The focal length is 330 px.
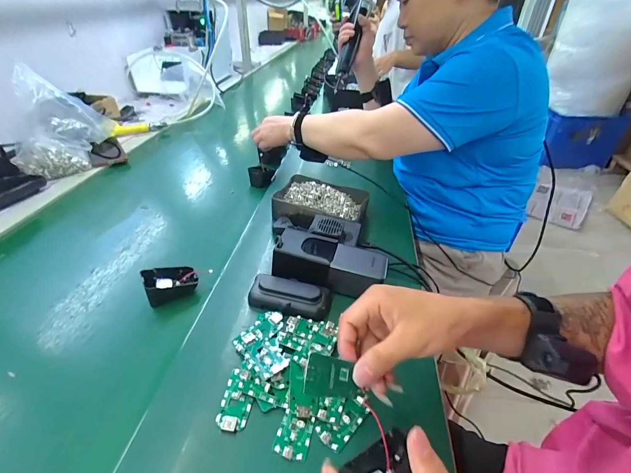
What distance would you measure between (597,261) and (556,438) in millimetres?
1763

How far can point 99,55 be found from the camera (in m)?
1.119

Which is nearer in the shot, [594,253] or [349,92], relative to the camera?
[349,92]

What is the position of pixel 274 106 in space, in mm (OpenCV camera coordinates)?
(-326, -1025, 2568)

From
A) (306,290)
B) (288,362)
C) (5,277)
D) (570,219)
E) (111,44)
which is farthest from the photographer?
(570,219)

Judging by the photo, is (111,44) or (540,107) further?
(111,44)

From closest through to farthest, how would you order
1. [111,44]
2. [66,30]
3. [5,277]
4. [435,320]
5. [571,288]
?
[435,320] → [5,277] → [66,30] → [111,44] → [571,288]

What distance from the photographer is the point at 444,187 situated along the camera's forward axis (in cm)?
67.7

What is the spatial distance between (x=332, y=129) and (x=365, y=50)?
29.7cm

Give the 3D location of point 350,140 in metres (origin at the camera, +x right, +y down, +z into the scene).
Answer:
(0.066, -0.179, 0.611)

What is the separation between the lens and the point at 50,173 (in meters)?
0.703

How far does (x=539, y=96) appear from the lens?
0.569 meters

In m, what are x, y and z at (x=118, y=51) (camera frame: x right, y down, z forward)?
(-0.727, -0.684, 1.205)

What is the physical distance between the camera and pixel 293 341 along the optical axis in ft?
1.257

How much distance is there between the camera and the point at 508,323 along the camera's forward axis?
0.312m

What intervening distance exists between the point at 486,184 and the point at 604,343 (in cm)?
38.3

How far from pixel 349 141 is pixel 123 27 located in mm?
1103

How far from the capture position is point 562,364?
276 millimetres

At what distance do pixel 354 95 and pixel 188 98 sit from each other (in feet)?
2.041

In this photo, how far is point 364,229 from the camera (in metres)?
0.606

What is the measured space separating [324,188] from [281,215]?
4.25 inches

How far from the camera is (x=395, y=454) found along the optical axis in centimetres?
24.0
